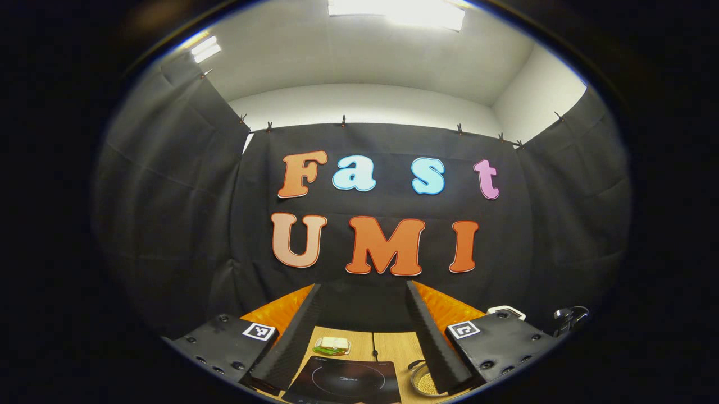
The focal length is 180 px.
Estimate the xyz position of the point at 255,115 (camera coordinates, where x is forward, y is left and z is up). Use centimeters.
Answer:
(159.3, 120.8, 114.1)

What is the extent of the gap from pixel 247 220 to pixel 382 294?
2.635ft

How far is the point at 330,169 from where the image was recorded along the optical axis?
0.855m

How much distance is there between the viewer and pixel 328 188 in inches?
33.20

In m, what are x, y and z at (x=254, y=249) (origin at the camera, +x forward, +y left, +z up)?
(0.818, 0.564, -0.286)

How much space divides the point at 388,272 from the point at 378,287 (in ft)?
0.311

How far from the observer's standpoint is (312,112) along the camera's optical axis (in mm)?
1570

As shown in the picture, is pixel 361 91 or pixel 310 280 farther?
pixel 361 91

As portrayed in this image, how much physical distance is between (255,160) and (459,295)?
4.405 feet

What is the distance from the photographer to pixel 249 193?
85.2 cm

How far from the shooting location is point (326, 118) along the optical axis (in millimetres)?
1557

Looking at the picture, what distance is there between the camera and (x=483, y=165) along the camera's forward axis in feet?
2.608

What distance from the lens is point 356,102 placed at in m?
1.561

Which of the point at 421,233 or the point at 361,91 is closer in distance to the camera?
the point at 421,233

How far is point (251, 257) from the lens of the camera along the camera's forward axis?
81.0 centimetres

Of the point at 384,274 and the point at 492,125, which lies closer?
the point at 384,274

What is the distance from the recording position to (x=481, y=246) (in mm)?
699

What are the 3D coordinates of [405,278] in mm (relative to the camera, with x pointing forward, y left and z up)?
(729, -209, -388)

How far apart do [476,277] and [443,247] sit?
26.2cm

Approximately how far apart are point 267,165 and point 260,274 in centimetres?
68.0

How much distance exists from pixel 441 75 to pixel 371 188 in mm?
1808
